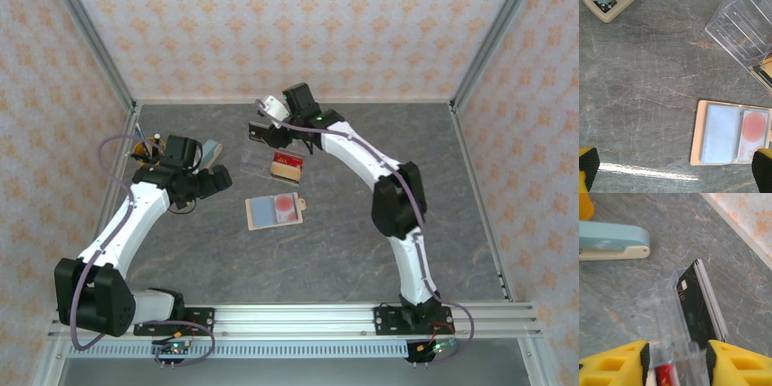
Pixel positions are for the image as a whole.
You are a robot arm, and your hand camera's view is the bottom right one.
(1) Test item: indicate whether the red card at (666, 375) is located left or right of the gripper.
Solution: left
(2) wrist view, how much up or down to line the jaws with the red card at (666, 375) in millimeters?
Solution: down: 92 millimeters
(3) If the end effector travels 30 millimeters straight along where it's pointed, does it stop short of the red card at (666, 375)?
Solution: yes
